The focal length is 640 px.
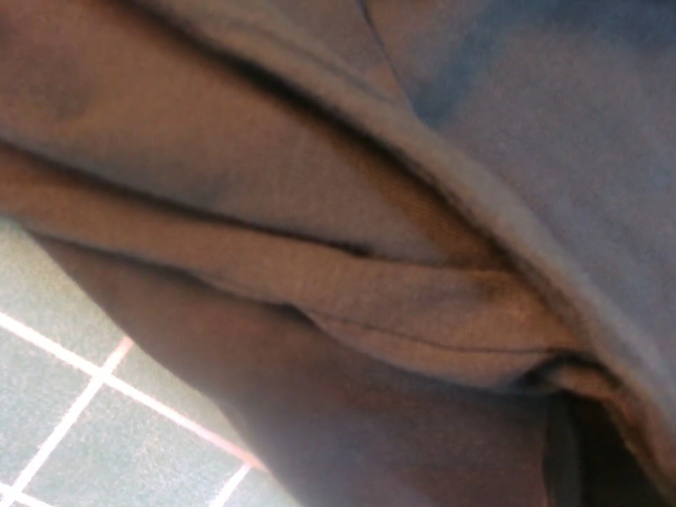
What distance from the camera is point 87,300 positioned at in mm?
162

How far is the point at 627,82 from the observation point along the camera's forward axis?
0.173 metres

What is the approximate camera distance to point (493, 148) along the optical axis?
6.58 inches

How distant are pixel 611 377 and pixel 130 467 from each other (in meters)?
0.131

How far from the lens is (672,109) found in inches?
6.98

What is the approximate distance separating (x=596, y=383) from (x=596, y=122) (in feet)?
0.314

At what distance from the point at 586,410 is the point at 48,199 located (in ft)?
0.367

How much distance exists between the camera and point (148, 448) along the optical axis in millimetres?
176

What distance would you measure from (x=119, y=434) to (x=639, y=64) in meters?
0.173

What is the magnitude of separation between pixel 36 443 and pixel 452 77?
0.142m

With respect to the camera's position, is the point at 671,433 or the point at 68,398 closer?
the point at 671,433

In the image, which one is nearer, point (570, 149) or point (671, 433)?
point (671, 433)

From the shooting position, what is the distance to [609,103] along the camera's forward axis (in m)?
0.172

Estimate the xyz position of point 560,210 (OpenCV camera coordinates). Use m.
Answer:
(0.061, -0.012, 0.172)

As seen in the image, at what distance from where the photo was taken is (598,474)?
0.084 metres

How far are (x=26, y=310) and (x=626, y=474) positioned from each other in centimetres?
13.8

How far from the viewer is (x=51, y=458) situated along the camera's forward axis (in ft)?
0.563

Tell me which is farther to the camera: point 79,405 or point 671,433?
point 79,405

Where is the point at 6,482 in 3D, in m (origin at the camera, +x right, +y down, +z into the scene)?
(-0.086, 0.059, 0.171)

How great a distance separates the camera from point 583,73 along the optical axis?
170mm

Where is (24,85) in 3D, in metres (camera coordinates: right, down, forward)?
(-0.063, -0.034, 0.134)
